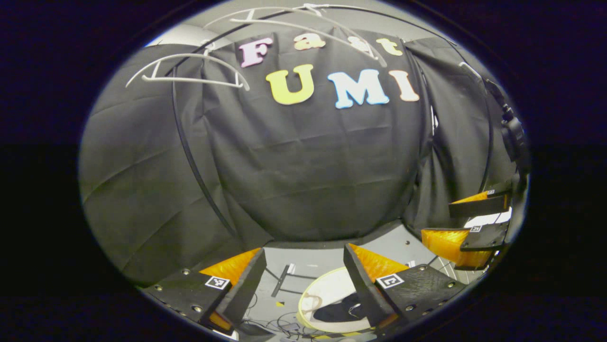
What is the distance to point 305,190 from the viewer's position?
0.99 metres

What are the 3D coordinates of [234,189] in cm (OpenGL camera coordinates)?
(-49.3, -12.9, -102.4)

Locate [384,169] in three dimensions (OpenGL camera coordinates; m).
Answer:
(0.538, 0.032, -0.890)

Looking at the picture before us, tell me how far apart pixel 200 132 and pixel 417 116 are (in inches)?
56.67

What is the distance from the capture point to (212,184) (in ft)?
3.01

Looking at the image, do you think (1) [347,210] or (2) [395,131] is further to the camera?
(1) [347,210]

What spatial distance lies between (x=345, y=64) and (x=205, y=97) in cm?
95.5

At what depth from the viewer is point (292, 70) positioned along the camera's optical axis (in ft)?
2.36

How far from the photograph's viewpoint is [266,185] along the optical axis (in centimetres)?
99.8

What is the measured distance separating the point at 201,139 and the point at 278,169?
1.921ft

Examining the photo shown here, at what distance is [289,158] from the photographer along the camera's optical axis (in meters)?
0.92

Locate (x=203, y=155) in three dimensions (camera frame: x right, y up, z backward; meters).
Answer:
(-0.661, 0.141, -0.854)

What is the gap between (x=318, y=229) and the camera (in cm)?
111.5

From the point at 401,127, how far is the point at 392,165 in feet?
0.96

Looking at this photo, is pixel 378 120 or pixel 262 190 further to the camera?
pixel 262 190

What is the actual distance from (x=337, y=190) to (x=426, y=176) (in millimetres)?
645

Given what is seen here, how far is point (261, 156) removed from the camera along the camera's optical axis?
92.9 cm

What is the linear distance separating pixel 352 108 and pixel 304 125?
0.981ft

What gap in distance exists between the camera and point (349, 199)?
3.271ft

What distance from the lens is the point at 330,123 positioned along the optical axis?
0.82 meters
